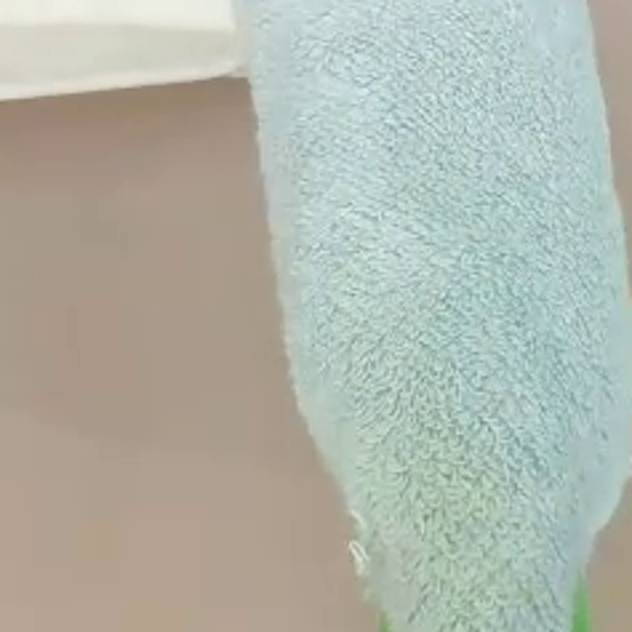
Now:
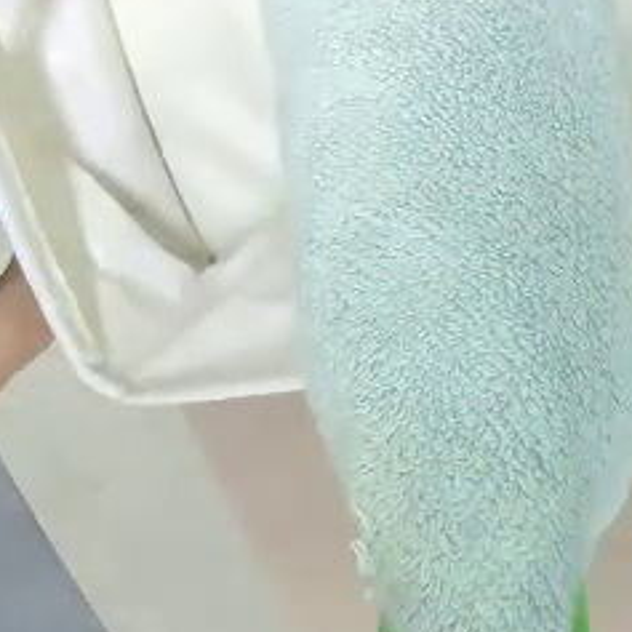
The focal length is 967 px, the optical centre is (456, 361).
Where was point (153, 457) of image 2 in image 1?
out of view
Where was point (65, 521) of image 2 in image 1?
out of view
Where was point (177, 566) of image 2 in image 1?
out of view
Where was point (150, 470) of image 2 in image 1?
out of view
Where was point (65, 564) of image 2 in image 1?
out of view
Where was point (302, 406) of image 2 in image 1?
out of view
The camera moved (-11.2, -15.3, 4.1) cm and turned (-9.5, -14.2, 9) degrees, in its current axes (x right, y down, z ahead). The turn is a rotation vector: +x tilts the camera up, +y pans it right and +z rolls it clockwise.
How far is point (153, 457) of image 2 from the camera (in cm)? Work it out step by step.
In image 1: out of view, so can't triangulate
Depth by eye: about 173.0 cm
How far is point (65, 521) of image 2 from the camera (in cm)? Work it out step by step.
In image 1: out of view, so can't triangulate
Depth by eye: about 186.3 cm
